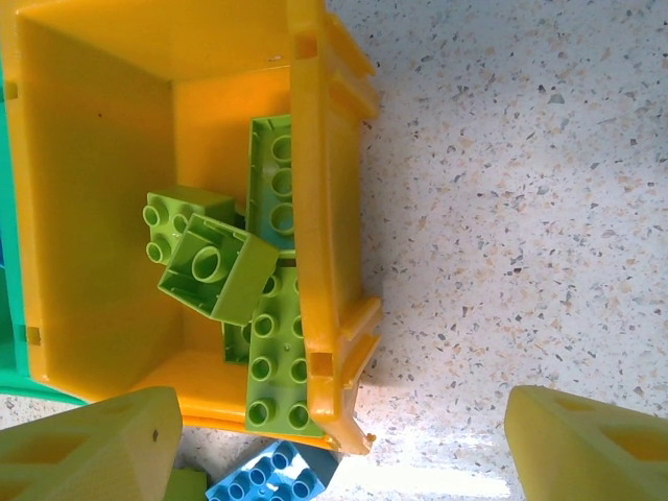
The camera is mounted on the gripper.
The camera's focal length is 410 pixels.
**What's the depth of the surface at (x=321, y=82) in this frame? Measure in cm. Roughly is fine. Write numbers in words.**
eleven centimetres

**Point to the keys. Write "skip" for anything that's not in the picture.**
skip

